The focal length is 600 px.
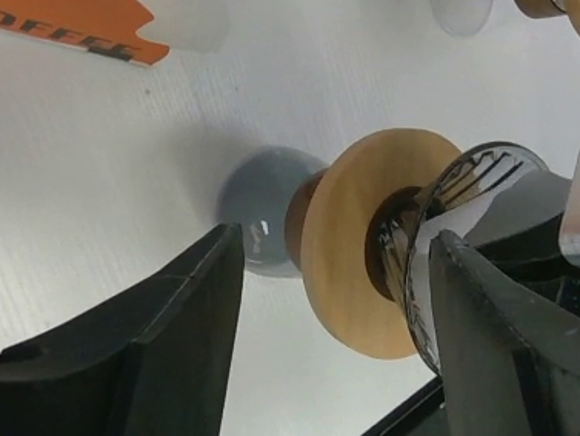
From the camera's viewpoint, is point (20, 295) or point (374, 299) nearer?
point (374, 299)

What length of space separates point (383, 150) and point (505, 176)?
6.3 cm

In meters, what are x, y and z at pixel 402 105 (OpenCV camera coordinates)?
(0.092, -0.092, 0.483)

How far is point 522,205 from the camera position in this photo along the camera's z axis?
0.777 ft

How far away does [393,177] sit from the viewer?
299 millimetres

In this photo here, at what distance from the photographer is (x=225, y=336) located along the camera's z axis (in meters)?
0.13

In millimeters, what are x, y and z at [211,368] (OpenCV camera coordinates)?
(-15, 29, 119)

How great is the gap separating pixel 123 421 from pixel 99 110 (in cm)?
31.1

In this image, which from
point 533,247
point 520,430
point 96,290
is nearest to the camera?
point 520,430

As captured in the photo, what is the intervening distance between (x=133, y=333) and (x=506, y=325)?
0.05 meters

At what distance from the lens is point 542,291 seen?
0.20 meters

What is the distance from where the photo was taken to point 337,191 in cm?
28.3

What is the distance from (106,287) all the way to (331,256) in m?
0.16

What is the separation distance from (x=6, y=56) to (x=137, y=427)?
304mm

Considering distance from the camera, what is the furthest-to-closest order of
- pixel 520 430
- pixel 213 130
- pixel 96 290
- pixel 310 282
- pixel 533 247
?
pixel 213 130 > pixel 96 290 > pixel 310 282 > pixel 533 247 > pixel 520 430

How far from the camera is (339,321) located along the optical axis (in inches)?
11.52

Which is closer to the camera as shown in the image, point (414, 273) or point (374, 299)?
point (414, 273)

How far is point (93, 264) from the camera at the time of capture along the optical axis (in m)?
0.37

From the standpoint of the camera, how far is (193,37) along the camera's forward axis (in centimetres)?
35.2

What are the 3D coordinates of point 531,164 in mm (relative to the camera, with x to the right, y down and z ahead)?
(109, -24, 262)

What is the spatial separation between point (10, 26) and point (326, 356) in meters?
0.31

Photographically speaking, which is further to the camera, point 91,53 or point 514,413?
point 91,53

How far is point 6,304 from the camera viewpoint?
34.6 centimetres
